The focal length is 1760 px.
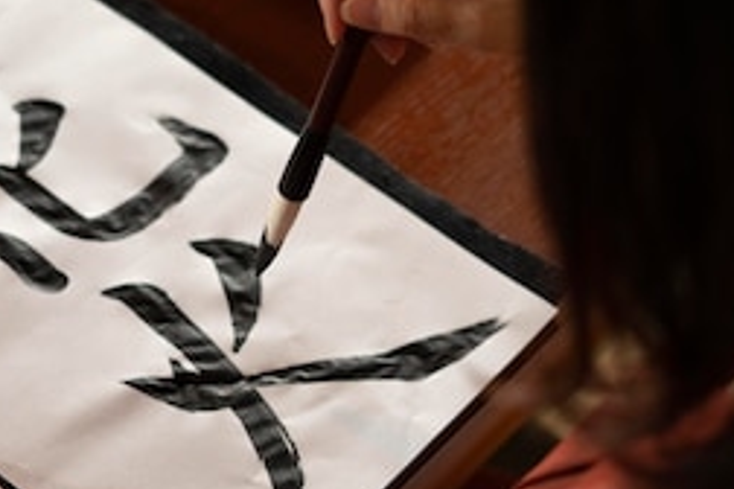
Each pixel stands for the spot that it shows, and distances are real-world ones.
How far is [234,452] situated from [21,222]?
0.17 metres

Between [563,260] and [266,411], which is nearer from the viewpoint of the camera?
[563,260]

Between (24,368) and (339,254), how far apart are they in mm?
173

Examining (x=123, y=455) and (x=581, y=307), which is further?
(x=123, y=455)

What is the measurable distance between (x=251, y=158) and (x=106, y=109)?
0.08 metres

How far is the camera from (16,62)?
3.08ft

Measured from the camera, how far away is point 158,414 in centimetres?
83

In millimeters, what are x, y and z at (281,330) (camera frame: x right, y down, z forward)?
(-43, 43, 873)

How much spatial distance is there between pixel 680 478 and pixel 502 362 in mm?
303

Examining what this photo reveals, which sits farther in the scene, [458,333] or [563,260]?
[458,333]

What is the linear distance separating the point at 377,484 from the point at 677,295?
1.04 feet

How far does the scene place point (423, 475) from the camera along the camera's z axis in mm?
848

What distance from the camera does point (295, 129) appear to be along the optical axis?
94cm

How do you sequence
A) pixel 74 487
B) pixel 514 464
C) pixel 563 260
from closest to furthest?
1. pixel 563 260
2. pixel 74 487
3. pixel 514 464

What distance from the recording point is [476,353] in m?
0.88

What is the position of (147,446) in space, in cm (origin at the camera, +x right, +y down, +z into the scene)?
(-10, 10, 82)

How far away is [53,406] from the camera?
2.71 ft

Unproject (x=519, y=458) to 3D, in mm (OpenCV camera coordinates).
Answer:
(118, 166, 1388)

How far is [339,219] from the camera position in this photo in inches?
36.0

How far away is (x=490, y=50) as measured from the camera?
0.92m

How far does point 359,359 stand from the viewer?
2.86ft

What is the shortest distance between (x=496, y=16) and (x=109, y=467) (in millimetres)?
298

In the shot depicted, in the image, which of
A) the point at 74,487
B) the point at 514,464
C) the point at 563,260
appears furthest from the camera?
the point at 514,464
